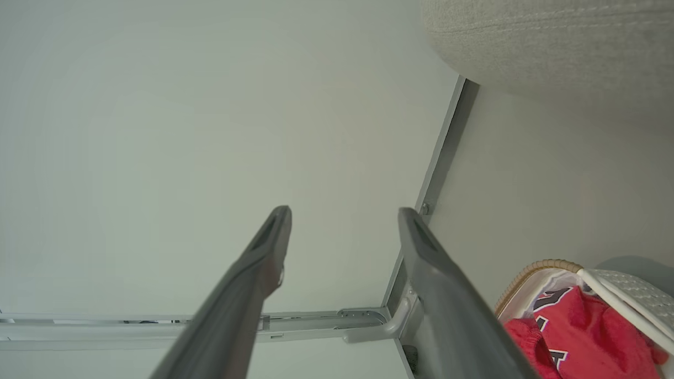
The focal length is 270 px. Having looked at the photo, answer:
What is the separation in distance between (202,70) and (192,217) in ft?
1.136

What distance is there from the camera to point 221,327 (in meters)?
0.063

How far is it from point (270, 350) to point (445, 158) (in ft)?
2.401

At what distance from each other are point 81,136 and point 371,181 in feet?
2.122

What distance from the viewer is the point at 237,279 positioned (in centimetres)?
7.7

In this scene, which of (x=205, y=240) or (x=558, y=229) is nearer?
(x=558, y=229)

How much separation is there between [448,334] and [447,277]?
0.56 inches

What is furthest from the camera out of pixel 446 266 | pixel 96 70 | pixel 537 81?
pixel 96 70

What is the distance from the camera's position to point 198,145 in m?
0.592

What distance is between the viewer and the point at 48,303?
693 millimetres

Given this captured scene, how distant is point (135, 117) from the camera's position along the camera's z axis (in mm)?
539

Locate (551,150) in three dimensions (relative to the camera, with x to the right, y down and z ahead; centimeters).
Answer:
(38.7, -7.1, 48.3)

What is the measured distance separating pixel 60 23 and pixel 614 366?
907 mm

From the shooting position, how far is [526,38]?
19.2cm

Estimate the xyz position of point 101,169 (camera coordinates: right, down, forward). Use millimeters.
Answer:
(-509, -44, 569)

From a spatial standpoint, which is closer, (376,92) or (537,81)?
(537,81)

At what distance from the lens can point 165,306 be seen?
77.6 centimetres

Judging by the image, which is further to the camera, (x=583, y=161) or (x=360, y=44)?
(x=360, y=44)

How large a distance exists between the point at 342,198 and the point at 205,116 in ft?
1.241

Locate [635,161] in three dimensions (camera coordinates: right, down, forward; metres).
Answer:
(0.414, -0.039, 0.360)

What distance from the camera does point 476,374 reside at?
0.176ft

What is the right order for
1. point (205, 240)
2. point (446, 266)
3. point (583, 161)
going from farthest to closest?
point (205, 240) → point (583, 161) → point (446, 266)

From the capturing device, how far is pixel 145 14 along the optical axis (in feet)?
1.540
